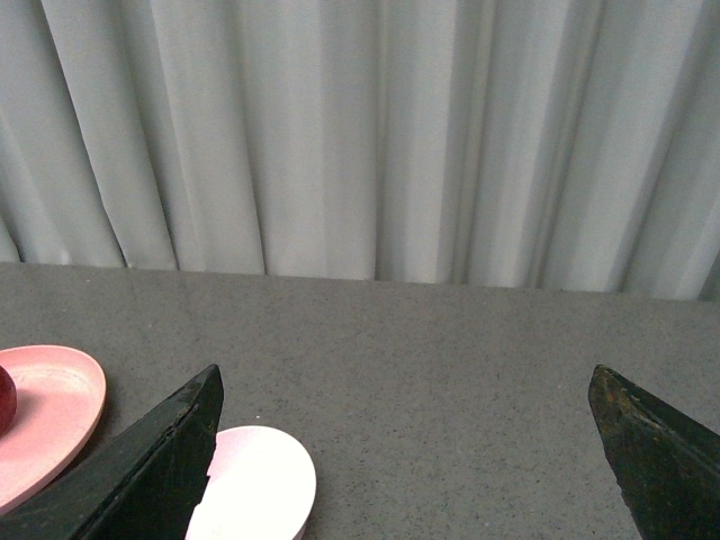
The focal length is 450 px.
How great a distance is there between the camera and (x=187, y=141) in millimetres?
583

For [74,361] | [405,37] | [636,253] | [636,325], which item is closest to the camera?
[74,361]

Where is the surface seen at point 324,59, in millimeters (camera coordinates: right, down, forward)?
(-43, -256, 527)

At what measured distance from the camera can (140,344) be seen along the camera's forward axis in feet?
1.839

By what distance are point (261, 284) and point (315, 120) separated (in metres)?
0.254

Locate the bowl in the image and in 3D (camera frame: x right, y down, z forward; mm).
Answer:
(261,489), at (-85, 184, 382)

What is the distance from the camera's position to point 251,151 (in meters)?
0.627

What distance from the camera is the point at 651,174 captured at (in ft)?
1.926

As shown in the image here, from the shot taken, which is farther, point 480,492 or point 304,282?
point 304,282

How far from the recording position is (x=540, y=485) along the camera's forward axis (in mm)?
390

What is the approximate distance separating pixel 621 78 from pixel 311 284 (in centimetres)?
49.0

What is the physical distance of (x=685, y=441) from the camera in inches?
2.92

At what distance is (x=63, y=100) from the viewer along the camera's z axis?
58.0 centimetres

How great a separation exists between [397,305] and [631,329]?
1.012ft

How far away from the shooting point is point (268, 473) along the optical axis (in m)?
0.389

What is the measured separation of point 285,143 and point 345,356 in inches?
11.59

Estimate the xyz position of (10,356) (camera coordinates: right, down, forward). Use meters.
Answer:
(-0.392, 0.090, 0.497)

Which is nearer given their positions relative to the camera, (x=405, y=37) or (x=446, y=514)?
(x=446, y=514)
